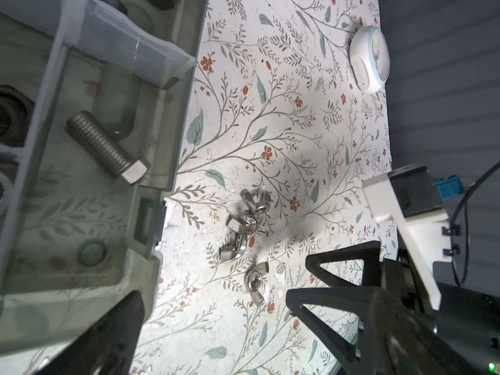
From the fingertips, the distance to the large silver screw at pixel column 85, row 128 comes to 136mm.
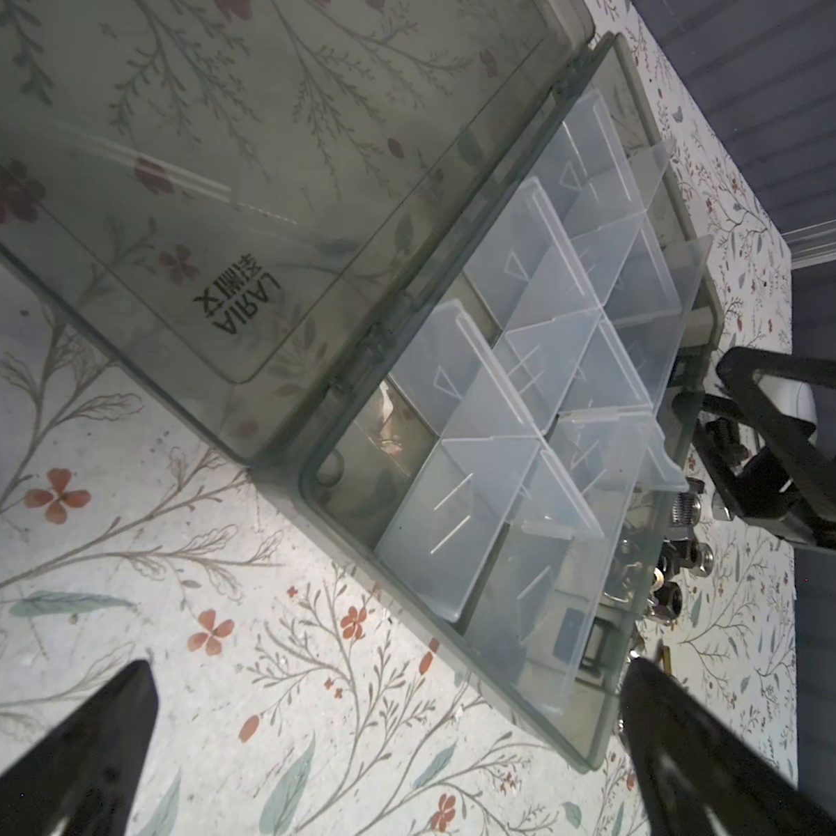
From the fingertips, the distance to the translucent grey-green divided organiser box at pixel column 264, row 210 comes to 154mm.
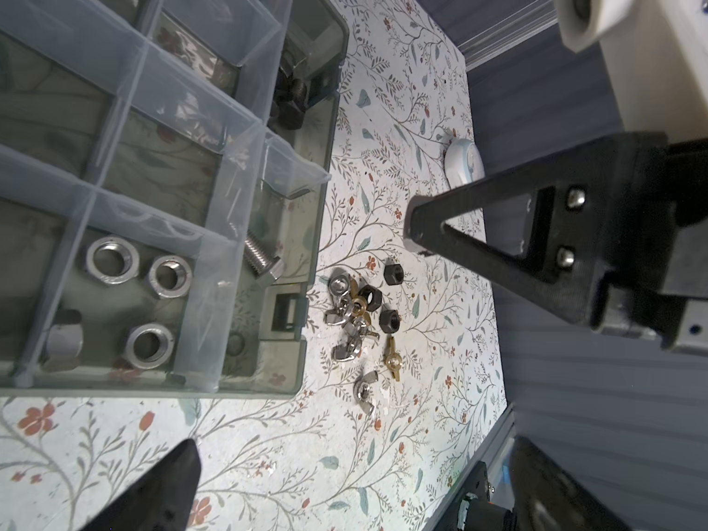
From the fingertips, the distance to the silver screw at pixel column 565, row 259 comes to 105mm.
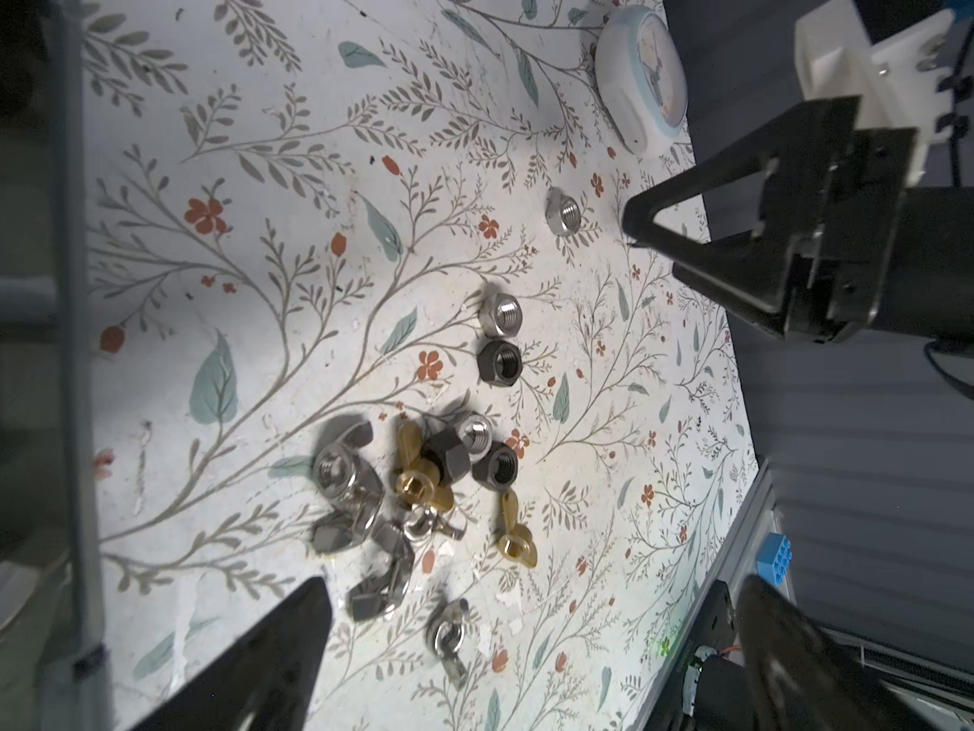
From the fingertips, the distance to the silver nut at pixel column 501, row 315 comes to 176mm.
